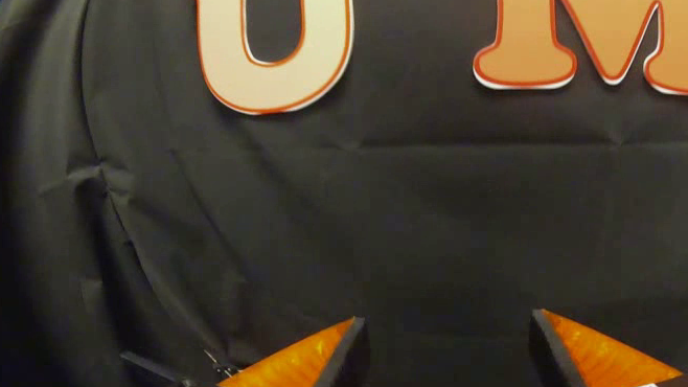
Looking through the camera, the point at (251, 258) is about 0.634 m away.
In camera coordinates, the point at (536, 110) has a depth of 0.340 m.
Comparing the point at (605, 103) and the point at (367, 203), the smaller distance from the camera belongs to the point at (605, 103).
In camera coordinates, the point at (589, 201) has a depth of 0.354 m.
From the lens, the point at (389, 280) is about 0.521 m away.
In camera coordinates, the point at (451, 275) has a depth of 0.475 m.
